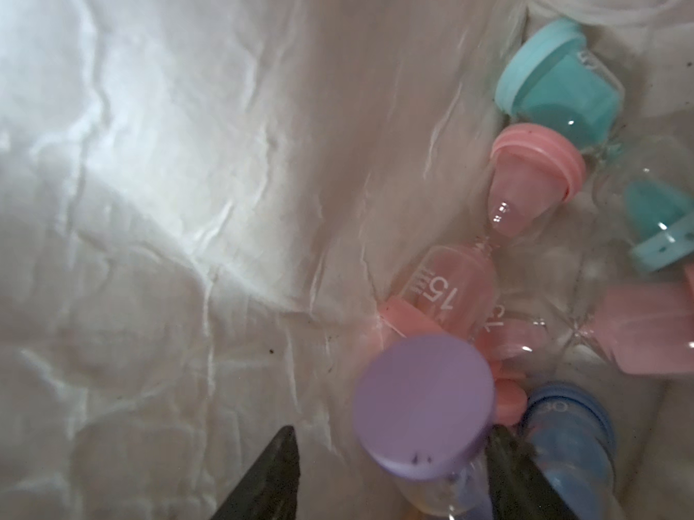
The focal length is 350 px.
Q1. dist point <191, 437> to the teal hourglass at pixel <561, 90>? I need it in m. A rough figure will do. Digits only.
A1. 0.18

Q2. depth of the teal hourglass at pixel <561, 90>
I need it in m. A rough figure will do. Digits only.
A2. 0.14

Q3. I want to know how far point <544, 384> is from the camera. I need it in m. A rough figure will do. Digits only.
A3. 0.16

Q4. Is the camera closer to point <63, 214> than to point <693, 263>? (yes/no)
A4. yes

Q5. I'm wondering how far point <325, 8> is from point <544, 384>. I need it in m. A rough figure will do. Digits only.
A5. 0.17

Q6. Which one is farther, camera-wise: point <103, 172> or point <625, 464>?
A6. point <625, 464>

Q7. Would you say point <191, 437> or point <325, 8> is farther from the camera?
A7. point <191, 437>

